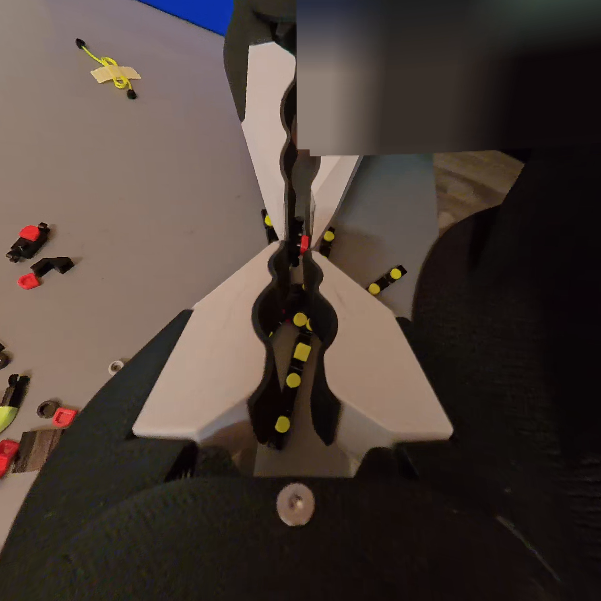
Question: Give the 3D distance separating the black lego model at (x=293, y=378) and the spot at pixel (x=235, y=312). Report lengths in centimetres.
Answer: 10.3

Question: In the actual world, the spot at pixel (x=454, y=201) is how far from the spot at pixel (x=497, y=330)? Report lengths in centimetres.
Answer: 156.3

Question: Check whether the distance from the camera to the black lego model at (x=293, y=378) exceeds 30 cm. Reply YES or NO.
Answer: NO

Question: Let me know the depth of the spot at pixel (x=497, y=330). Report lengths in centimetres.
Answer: 20.3

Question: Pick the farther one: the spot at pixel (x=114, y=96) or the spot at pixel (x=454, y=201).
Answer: spot at pixel (x=454, y=201)

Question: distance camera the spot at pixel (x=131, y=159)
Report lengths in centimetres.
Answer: 23.0

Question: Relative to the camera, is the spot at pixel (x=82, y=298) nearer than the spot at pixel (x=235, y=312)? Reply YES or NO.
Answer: NO

